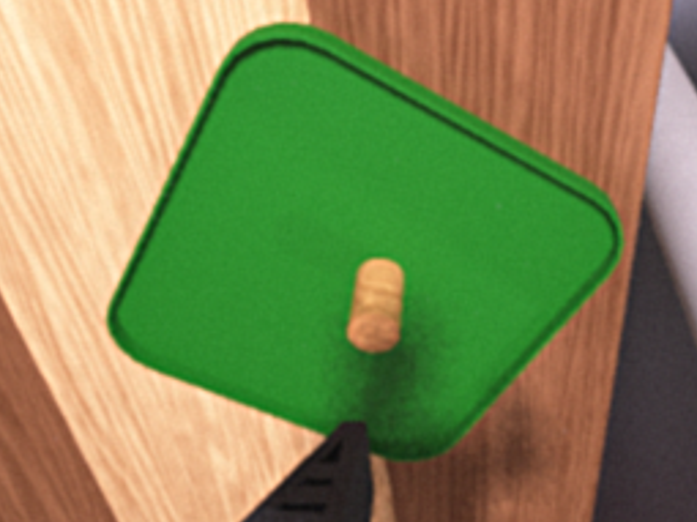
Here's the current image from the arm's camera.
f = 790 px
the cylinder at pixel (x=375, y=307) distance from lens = 42 centimetres
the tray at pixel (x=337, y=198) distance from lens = 43 centimetres
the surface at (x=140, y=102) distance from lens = 41 centimetres
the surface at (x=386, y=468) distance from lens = 56 centimetres
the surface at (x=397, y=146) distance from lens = 41 centimetres
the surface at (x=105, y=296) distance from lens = 49 centimetres
